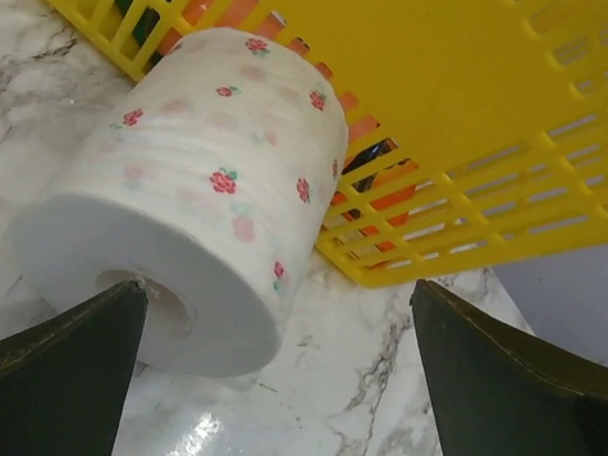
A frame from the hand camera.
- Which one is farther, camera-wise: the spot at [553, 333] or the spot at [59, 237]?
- My answer is the spot at [553, 333].
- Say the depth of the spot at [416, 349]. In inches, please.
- I'd estimate 14.7 inches.
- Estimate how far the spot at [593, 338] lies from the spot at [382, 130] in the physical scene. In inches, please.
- They're about 17.9 inches apart.
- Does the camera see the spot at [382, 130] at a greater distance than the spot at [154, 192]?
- yes
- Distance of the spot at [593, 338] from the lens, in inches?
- The depth is 21.7 inches.
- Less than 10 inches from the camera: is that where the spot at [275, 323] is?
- yes
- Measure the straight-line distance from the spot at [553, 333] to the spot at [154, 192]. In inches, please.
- Approximately 21.3 inches.
